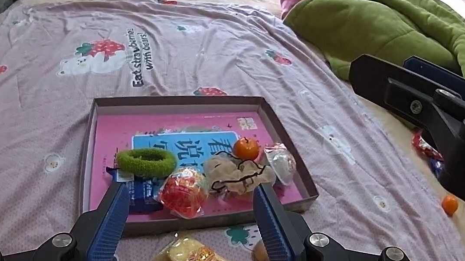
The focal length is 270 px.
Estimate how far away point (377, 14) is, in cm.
58.9
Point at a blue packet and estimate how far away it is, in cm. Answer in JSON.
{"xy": [139, 190], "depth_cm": 30.4}
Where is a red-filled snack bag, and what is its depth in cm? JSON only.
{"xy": [184, 192], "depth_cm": 28.1}
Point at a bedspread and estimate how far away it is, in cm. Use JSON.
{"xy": [24, 90], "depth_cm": 44.5}
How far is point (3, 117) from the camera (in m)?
0.383
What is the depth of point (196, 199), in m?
0.283
